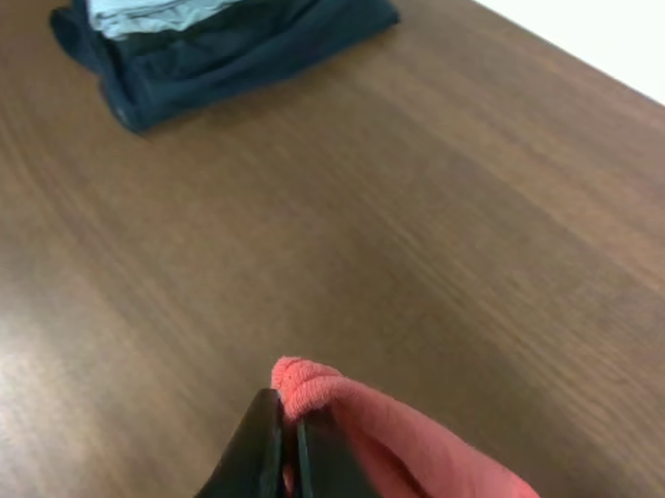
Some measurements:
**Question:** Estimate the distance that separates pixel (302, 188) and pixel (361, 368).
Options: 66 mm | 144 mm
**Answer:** 144 mm

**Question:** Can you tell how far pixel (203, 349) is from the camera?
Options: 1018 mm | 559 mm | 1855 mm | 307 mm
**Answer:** 307 mm

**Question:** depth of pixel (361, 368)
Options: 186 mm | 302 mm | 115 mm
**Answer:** 302 mm

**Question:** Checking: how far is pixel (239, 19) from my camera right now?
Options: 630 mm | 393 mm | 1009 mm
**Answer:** 393 mm

